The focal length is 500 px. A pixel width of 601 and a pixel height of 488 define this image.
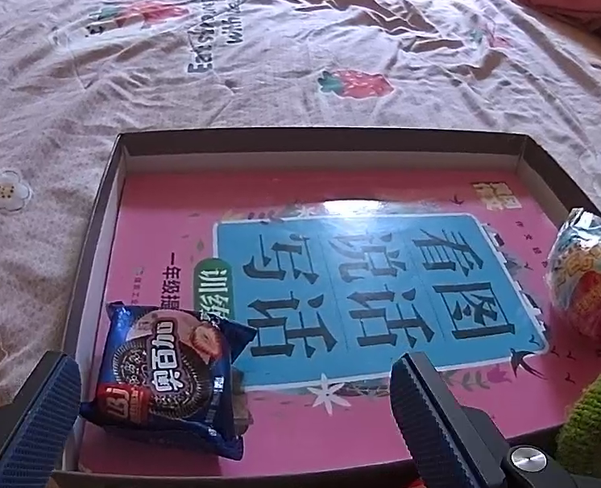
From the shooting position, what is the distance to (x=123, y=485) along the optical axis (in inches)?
5.70

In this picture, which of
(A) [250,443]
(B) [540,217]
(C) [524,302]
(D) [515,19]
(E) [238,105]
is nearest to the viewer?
(A) [250,443]

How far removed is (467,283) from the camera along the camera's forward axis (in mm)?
270

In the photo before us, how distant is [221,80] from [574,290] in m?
0.33

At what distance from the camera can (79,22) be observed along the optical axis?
482 mm

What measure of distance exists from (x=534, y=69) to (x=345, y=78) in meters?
0.27

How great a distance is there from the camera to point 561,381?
22.1 centimetres

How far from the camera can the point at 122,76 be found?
1.332 feet

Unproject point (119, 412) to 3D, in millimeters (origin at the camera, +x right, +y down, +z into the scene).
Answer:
(-65, 62, 166)

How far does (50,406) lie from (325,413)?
133 mm

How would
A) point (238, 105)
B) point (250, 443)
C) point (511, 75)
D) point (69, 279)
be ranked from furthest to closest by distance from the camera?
point (511, 75) → point (238, 105) → point (69, 279) → point (250, 443)

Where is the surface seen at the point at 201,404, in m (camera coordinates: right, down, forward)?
(-0.036, 0.060, 0.175)

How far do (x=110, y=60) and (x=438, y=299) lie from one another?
36.0 cm

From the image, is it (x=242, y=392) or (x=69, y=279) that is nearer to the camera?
(x=242, y=392)

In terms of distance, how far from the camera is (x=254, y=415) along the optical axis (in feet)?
0.66

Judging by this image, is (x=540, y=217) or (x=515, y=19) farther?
(x=515, y=19)

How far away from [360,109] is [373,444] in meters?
0.30

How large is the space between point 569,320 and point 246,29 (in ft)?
1.43

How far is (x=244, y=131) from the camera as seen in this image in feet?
1.05

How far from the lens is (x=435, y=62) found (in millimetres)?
519

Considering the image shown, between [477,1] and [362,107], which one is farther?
[477,1]

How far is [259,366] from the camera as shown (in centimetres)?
21.9

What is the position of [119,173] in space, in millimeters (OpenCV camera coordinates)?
(-112, -44, 294)
